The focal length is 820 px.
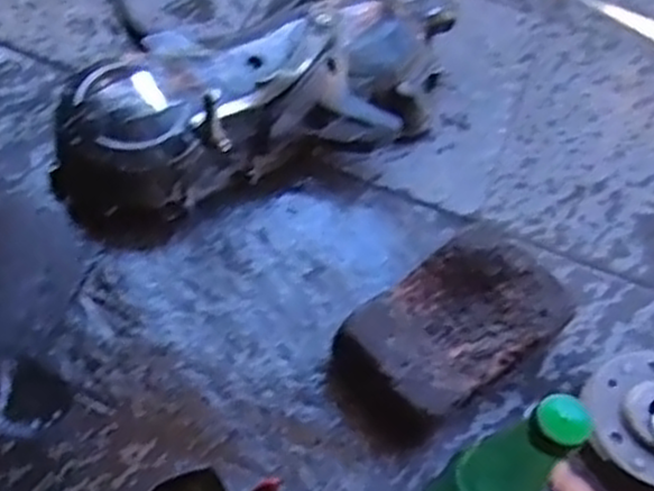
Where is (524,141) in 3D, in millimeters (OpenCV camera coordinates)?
(192, -102, 837)

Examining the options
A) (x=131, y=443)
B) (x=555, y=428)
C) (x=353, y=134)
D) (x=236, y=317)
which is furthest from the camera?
(x=353, y=134)

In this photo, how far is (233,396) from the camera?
0.656 metres

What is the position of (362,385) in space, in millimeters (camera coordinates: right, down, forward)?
(28, 112, 665)

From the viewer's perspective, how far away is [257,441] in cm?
64.0

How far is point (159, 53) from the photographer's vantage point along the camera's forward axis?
753 millimetres

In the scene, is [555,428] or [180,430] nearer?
[555,428]

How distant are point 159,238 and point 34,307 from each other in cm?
12.6

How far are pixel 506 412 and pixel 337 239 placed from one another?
0.205 m

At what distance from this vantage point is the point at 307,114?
0.739m

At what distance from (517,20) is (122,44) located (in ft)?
1.388

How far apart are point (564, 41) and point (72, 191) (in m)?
0.543

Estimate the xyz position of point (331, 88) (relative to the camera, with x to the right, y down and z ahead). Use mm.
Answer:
(3, -141, 749)

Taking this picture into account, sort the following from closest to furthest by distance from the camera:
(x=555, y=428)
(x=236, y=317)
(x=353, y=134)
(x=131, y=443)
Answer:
1. (x=555, y=428)
2. (x=131, y=443)
3. (x=236, y=317)
4. (x=353, y=134)

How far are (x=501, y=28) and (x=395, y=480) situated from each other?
0.504 m

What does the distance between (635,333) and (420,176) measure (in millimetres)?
230

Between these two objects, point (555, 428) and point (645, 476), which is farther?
point (645, 476)

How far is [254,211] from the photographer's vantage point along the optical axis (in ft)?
2.471

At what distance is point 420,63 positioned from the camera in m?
0.804

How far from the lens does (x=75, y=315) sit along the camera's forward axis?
26.42 inches

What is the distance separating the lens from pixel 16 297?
2.205ft

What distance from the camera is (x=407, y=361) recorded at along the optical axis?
639 millimetres
